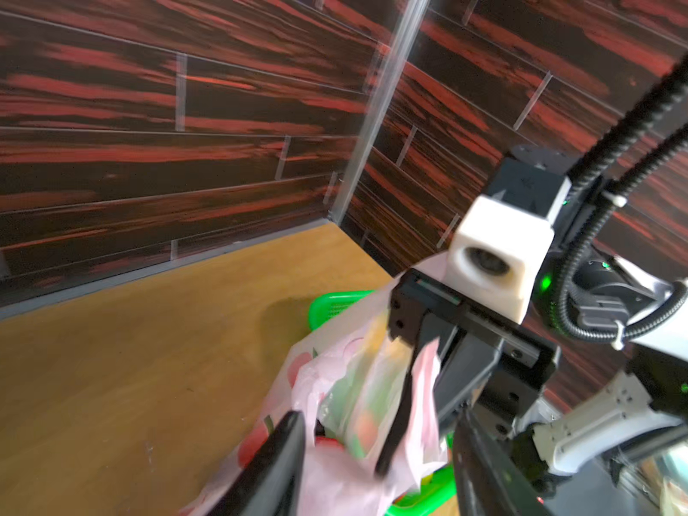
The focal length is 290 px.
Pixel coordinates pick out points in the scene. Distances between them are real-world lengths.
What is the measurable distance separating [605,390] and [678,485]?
49.5cm

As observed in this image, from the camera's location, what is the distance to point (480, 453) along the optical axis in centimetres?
7.0

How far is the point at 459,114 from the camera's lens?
27.10 inches

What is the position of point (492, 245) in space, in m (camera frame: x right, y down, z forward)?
(0.055, -0.004, 0.101)

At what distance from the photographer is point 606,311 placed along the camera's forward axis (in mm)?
208

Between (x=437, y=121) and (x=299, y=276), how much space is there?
0.515 meters

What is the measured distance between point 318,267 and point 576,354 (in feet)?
2.245

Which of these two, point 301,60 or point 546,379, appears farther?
point 301,60

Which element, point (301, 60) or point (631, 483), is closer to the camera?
point (301, 60)

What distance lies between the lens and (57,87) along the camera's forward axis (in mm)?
390

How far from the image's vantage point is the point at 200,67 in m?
0.470

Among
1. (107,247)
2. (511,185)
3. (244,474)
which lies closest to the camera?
(244,474)

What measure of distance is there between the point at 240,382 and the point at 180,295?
0.211m

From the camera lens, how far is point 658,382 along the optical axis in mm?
309

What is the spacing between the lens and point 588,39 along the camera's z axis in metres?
0.504

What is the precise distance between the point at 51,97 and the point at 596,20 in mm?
849

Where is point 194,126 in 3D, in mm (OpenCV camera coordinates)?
(-245, -205, 522)

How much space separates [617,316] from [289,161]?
679 mm

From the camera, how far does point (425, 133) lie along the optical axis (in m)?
0.757

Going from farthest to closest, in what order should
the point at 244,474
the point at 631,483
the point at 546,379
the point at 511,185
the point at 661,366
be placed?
the point at 631,483
the point at 661,366
the point at 546,379
the point at 511,185
the point at 244,474

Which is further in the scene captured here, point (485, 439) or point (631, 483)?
point (631, 483)

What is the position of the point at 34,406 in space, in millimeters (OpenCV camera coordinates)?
(-398, 181, 425)

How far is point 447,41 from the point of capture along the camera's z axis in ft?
2.195
